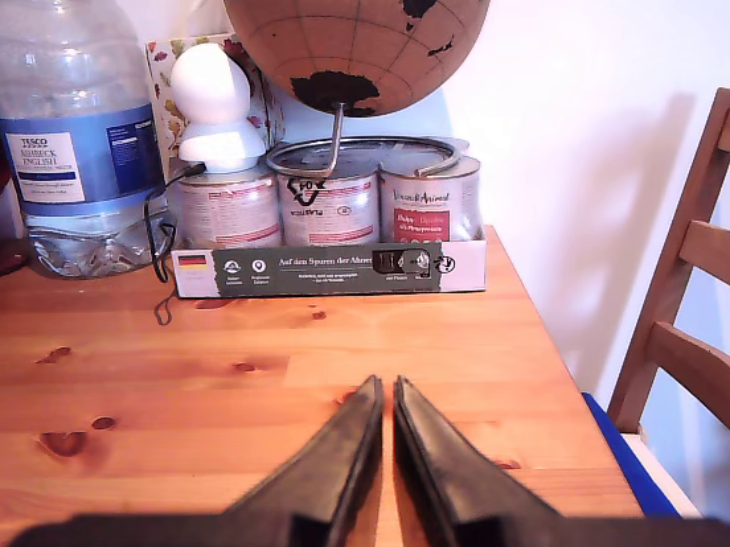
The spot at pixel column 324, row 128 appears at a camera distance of 726 mm.
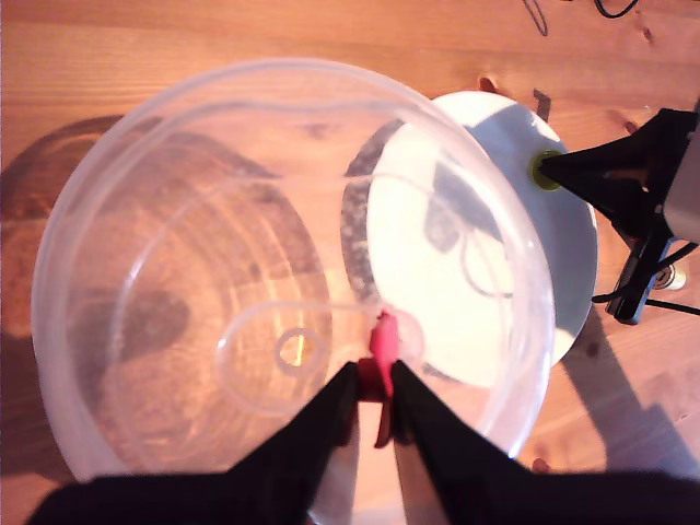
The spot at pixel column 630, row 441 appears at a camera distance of 412 mm.
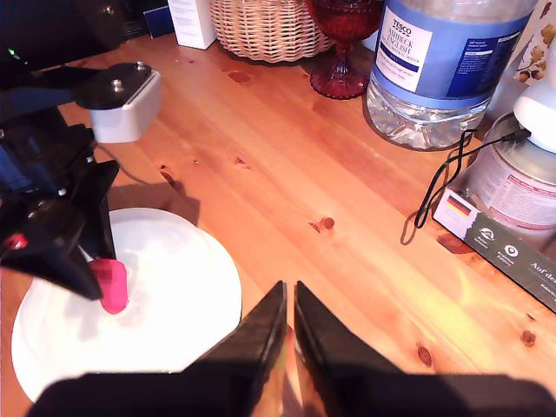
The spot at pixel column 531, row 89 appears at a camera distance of 355 mm.
